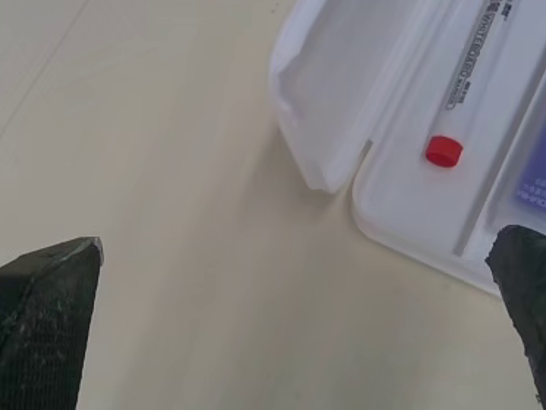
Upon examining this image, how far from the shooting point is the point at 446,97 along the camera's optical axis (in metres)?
0.240

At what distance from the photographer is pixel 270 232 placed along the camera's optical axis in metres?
0.243

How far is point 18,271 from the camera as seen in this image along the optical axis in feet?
0.255

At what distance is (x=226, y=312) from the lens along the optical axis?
0.235 m

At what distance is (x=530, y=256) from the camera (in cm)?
9.2

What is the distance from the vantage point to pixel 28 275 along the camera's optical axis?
0.249 ft

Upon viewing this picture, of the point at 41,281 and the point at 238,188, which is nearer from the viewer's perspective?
the point at 41,281

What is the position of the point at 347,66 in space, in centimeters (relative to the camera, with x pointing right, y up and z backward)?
(2.4, 4.6, -19.2)

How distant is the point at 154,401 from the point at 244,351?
0.041m

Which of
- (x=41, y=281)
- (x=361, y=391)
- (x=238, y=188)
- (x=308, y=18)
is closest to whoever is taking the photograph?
(x=41, y=281)

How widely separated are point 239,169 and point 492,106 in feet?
0.357

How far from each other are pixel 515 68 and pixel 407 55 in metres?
0.046

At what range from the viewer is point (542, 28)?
0.814ft

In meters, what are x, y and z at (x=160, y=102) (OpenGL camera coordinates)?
(-0.054, 0.049, -0.275)

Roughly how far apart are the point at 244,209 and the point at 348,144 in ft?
0.173

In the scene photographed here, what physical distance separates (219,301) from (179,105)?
9.6 centimetres

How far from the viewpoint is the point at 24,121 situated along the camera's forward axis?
0.941 ft

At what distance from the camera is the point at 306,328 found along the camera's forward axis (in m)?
0.228

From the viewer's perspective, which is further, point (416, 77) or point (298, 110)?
point (416, 77)

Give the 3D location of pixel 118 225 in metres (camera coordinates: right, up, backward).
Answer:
(-0.069, -0.009, -0.257)

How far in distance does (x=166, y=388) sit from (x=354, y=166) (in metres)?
0.118

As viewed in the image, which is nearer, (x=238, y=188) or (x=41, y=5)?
(x=238, y=188)

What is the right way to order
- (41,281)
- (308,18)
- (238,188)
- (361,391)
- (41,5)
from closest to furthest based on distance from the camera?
1. (41,281)
2. (308,18)
3. (361,391)
4. (238,188)
5. (41,5)
